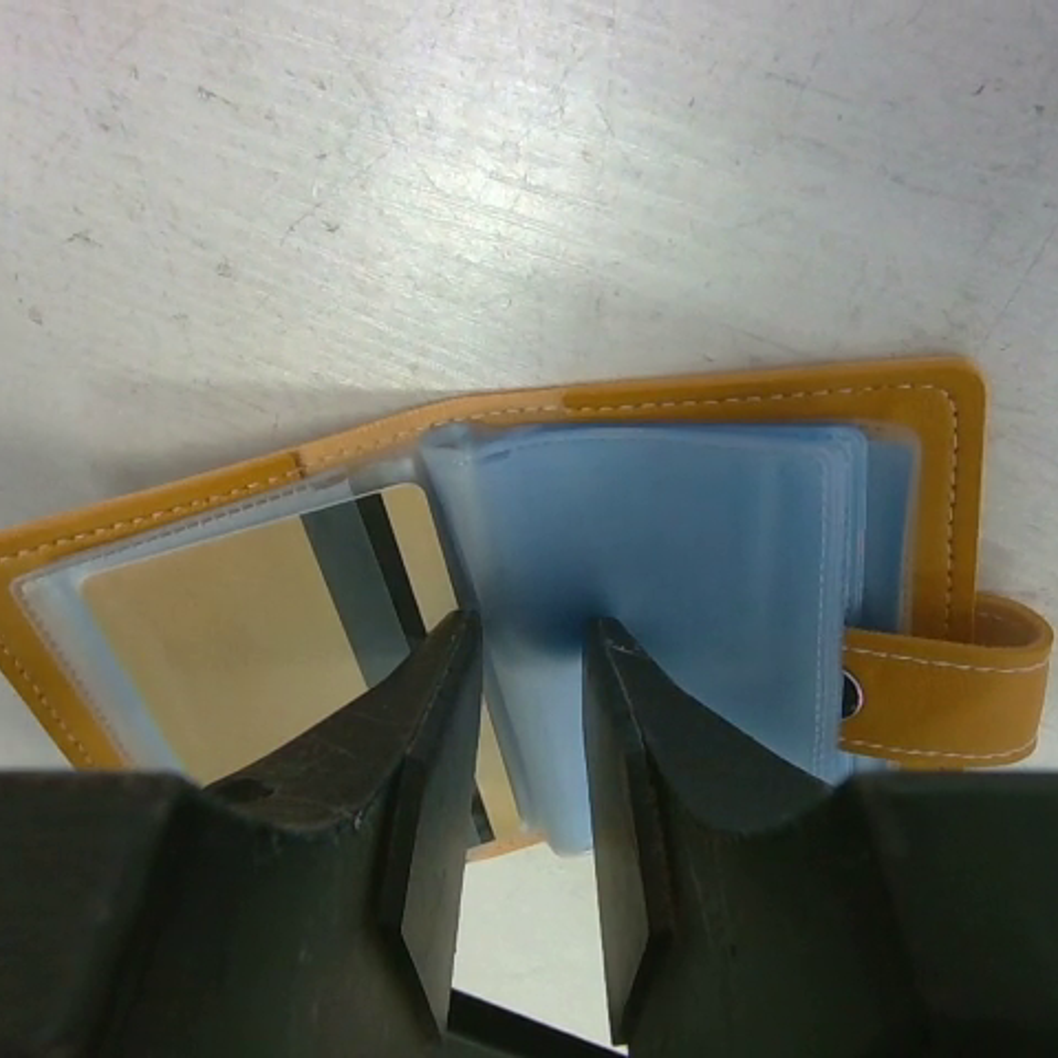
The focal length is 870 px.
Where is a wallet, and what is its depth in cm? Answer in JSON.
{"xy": [774, 523], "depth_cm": 12.2}
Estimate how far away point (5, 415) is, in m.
0.16
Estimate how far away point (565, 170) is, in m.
0.11
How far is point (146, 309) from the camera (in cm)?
14.0
